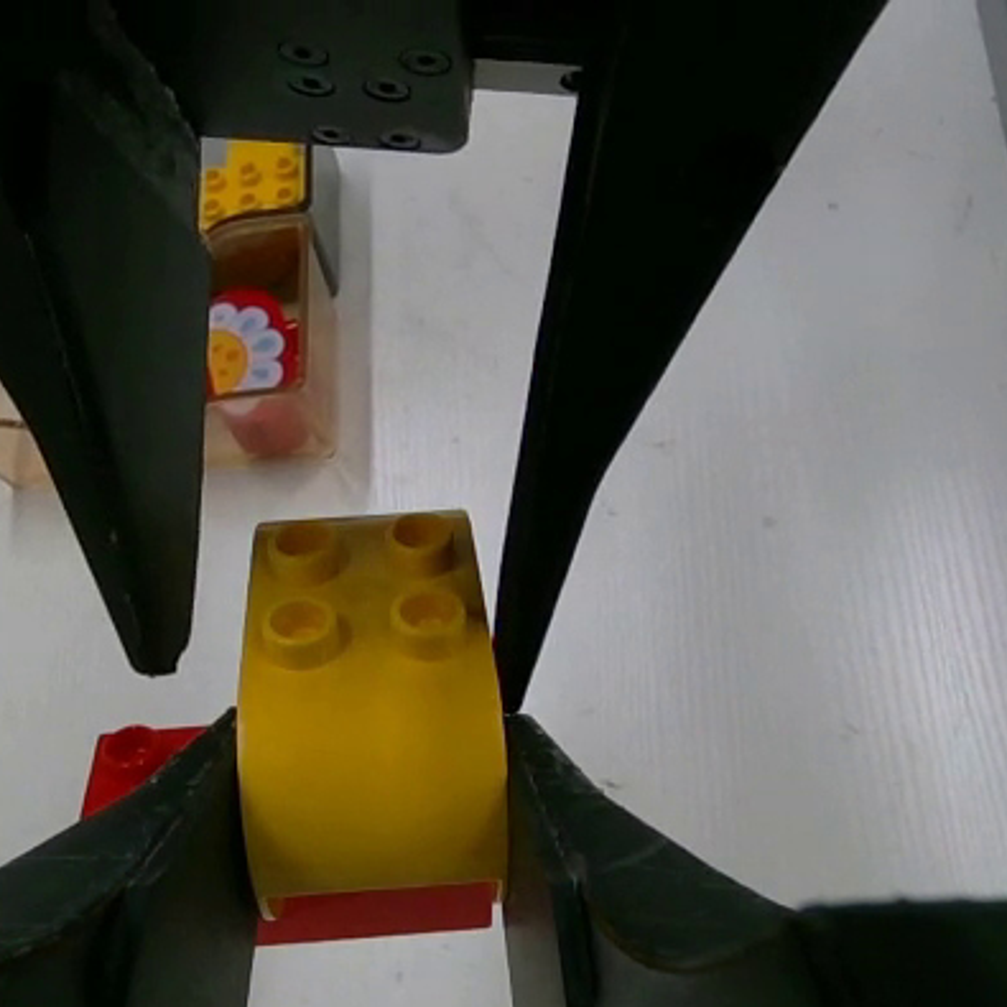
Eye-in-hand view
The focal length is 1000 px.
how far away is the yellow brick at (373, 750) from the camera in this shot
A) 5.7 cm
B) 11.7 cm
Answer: B) 11.7 cm
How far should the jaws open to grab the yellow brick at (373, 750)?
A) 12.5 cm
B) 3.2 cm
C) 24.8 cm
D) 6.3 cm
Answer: B) 3.2 cm
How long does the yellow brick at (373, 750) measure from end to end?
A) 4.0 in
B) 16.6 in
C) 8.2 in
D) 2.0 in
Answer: D) 2.0 in
